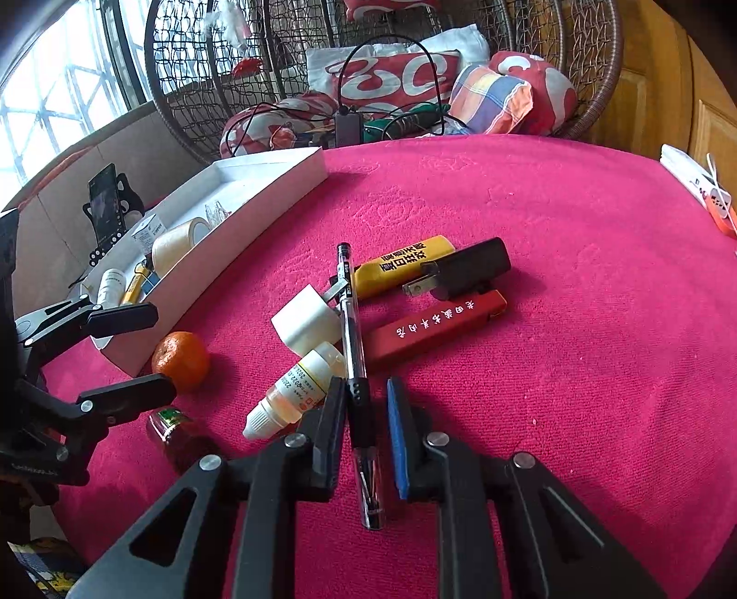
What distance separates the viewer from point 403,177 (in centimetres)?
26.7

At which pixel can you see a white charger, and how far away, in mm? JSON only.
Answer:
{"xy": [307, 323], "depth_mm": 133}

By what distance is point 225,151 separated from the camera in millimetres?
444

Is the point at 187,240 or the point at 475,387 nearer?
the point at 475,387

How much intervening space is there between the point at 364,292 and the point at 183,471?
0.464 ft

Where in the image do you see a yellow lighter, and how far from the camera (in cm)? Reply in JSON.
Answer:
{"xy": [401, 265], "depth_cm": 16.3}

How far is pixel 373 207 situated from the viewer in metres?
0.24

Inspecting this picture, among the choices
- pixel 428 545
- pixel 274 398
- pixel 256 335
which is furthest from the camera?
pixel 256 335

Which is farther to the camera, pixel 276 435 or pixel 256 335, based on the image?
pixel 256 335

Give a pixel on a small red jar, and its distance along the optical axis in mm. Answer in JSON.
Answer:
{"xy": [180, 433], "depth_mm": 108}

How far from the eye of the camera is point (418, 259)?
16.4 cm

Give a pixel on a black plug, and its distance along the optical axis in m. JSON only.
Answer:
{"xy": [465, 272], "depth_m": 0.135}

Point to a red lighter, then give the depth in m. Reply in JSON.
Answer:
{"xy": [438, 327], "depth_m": 0.130}

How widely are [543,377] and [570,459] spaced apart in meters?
0.04

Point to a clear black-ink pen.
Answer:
(353,350)

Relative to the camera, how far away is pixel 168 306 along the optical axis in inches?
7.36

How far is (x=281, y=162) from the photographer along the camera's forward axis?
12.77 inches

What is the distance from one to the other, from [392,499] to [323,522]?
0.03 meters

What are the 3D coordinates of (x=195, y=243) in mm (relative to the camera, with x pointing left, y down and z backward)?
(143, -57, -204)

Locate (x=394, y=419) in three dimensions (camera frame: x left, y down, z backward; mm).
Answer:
(-10, 37, -92)

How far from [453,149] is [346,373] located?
308mm

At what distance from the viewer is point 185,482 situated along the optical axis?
54 mm

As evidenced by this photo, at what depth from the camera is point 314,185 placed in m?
0.29
